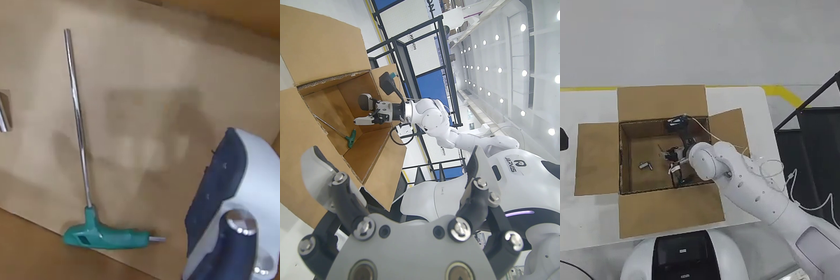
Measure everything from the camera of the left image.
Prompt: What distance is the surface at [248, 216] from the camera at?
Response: 81 millimetres

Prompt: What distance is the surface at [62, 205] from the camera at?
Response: 247 millimetres

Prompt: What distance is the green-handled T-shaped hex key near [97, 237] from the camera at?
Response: 237 millimetres

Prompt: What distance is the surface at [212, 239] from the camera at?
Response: 81 millimetres

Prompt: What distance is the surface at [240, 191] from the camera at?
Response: 88 millimetres

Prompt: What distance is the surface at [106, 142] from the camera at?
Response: 228 millimetres

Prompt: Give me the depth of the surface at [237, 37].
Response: 205 millimetres

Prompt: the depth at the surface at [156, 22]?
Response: 204 millimetres

